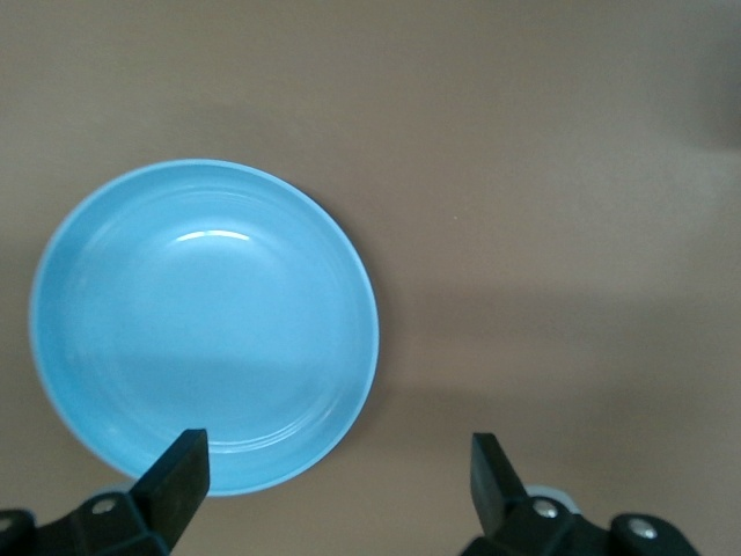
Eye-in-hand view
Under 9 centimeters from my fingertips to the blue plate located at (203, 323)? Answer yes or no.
no
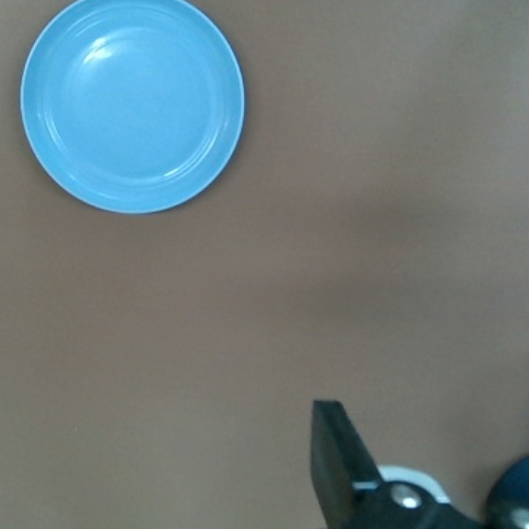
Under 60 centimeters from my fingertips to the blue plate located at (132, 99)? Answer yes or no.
yes
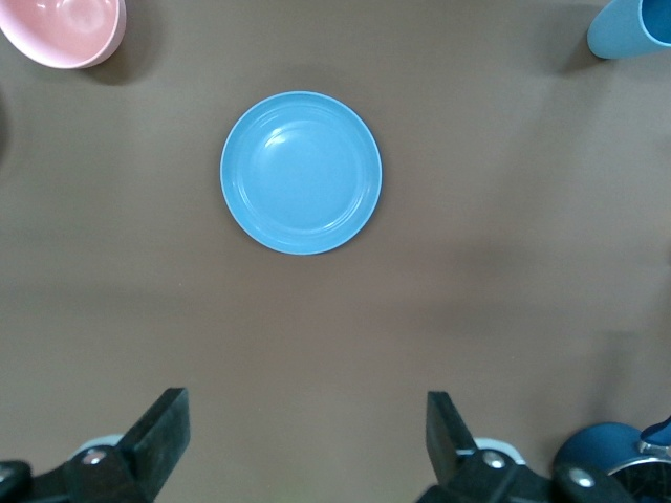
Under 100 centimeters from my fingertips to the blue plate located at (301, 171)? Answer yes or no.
yes
